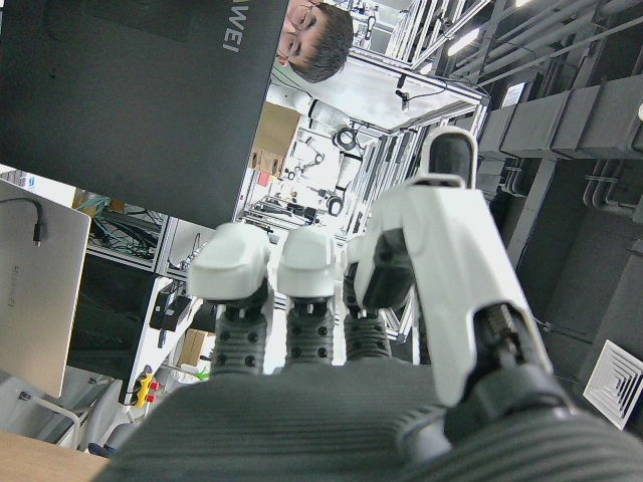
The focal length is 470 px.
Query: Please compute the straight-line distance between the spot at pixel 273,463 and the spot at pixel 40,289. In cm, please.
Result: About 74.9 cm.
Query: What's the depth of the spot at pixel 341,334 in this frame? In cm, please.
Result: About 19.5 cm.
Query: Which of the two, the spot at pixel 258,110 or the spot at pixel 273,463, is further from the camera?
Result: The spot at pixel 258,110.
